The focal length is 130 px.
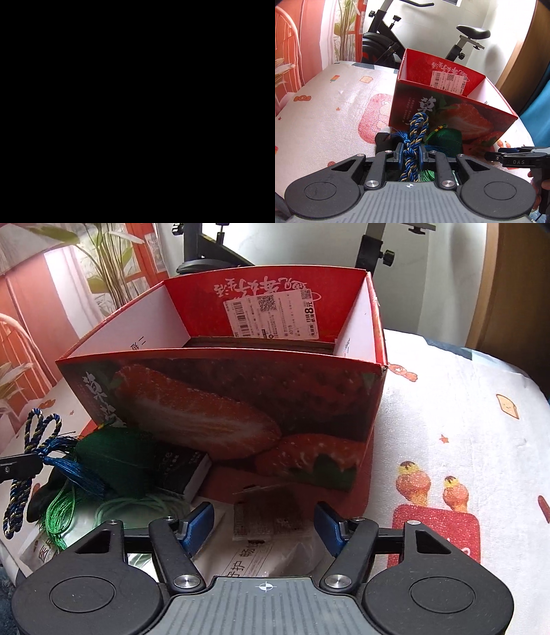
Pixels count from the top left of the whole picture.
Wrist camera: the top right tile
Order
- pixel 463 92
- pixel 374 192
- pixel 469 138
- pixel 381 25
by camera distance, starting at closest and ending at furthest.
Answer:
1. pixel 374 192
2. pixel 469 138
3. pixel 463 92
4. pixel 381 25

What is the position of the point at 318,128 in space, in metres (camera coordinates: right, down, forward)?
(-0.199, 0.029, 0.227)

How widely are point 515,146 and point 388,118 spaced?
458 millimetres

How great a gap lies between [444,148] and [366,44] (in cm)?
83.8

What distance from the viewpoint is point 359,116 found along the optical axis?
11.26 inches

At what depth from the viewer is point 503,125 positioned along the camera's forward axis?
25.3 centimetres

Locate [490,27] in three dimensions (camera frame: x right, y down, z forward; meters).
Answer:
(0.637, -0.700, 0.695)

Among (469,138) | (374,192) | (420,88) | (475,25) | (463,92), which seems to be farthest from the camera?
(475,25)

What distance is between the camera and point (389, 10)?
0.800 metres

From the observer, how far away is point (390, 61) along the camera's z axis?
2.739ft

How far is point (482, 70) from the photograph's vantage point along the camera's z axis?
2.683 ft

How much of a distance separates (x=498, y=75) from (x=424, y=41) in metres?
0.675

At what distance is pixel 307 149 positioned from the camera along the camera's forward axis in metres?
0.186

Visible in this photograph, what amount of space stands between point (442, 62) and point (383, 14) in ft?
1.977

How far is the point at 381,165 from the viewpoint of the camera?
7.6 centimetres

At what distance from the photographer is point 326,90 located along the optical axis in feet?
1.041

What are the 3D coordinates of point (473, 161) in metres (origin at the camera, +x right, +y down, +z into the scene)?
(0.045, 0.033, 0.079)

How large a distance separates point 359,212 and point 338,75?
0.456m

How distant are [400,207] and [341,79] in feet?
1.420

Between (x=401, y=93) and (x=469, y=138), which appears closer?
(x=401, y=93)

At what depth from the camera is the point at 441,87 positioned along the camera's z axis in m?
0.435

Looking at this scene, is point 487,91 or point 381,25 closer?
point 487,91

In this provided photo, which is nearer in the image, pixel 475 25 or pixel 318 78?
pixel 318 78
